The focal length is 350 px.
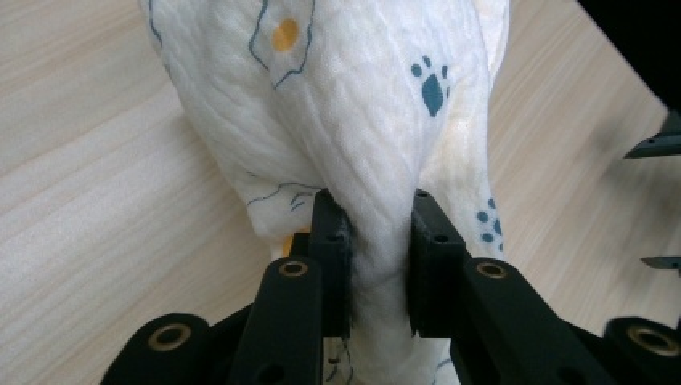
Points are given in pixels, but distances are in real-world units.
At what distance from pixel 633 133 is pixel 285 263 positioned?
37.0cm

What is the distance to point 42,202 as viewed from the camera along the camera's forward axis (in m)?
0.157

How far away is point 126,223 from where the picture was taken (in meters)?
0.165

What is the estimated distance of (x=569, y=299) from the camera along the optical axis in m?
0.244

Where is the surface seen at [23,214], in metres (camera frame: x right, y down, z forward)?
(-0.141, 0.009, 0.154)

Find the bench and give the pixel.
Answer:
[98, 161]

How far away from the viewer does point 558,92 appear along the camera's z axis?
0.291 meters

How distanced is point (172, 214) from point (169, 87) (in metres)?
0.069

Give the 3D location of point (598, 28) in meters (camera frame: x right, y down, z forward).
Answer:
(0.269, -0.172, 0.361)

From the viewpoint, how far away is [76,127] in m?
0.168

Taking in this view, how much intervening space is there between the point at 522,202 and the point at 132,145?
249 mm

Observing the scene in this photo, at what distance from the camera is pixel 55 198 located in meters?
0.159

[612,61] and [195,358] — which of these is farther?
[612,61]

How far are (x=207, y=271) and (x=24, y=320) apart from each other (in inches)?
2.90

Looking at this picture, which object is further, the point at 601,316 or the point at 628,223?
the point at 628,223

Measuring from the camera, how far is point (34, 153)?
0.525 feet

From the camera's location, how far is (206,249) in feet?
0.571

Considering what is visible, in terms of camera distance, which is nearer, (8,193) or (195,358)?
(195,358)
